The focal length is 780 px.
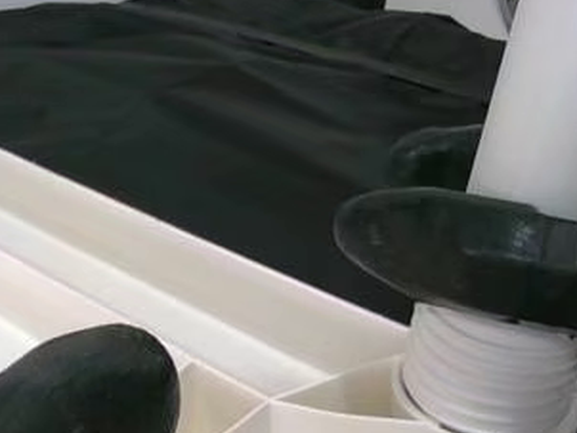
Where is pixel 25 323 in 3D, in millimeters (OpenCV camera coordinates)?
(-97, 40, 286)

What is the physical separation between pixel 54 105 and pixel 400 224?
14.37 inches

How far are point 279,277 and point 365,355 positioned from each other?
0.129 feet

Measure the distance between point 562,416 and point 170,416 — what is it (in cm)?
13.9

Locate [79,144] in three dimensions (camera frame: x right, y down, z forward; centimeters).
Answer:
(-11.6, -3.9, 44.1)

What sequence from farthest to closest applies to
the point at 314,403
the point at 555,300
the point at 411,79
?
the point at 411,79, the point at 314,403, the point at 555,300

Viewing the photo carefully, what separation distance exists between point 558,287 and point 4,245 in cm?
24.8

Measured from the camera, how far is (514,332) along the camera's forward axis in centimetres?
17.2

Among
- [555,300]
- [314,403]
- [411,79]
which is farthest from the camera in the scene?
[411,79]

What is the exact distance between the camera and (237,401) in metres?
0.21

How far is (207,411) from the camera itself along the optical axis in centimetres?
22.1

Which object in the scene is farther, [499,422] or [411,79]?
[411,79]

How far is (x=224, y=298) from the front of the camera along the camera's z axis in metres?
0.27

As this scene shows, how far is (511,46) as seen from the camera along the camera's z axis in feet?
0.53

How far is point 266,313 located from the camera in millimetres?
261

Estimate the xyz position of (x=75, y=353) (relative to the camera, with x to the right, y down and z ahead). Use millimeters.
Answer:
(-23, 15, 84)

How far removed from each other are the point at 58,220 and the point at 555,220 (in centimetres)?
23.2

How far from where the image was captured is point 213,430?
21.8cm

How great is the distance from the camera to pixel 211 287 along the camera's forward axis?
0.28m

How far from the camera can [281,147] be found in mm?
439

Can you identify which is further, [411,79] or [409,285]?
[411,79]

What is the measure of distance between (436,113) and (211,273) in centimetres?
25.9
